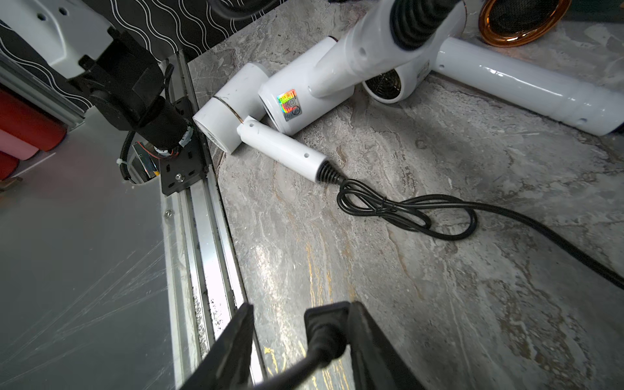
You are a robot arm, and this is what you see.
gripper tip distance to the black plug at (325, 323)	1.0 centimeters
